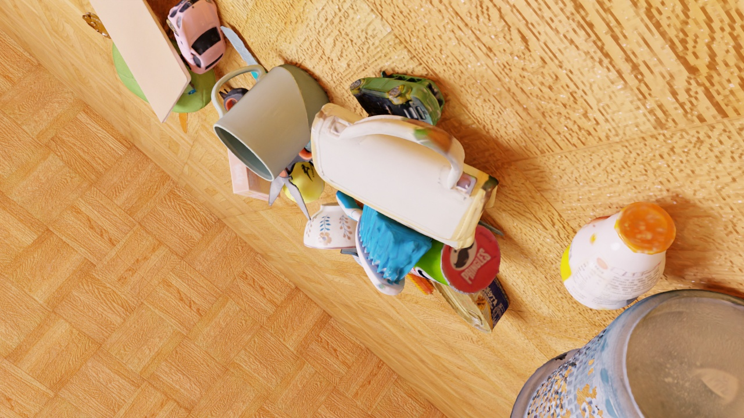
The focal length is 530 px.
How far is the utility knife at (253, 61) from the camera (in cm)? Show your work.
Edge pixels: (226, 27), (310, 150)
Real span across the view ≈ 18.6 cm
Apparent span = √((310 − 226)² + (150 − 27)²) = 149 px
Depth = focal length × real span ÷ apparent span = 530 × 18.6 ÷ 149 = 66.2 cm
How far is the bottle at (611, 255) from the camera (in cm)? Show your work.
Edge pixels: (561, 258), (665, 258)
Real span across the view ≈ 7.5 cm
Apparent span = 665 − 561 = 104 px
Depth = focal length × real span ÷ apparent span = 530 × 7.5 ÷ 104 = 38.2 cm
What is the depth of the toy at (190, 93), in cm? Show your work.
Edge pixels: (82, 17), (215, 81)
Real span across the view ≈ 21.8 cm
Apparent span = √((215 − 82)² + (81 − 17)²) = 148 px
Depth = focal length × real span ÷ apparent span = 530 × 21.8 ÷ 148 = 78.1 cm
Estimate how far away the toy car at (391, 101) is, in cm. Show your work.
Edge pixels: (349, 89), (444, 103)
Real span across the view ≈ 8.0 cm
Apparent span = √((444 − 349)² + (103 − 89)²) = 96 px
Depth = focal length × real span ÷ apparent span = 530 × 8.0 ÷ 96 = 44.2 cm
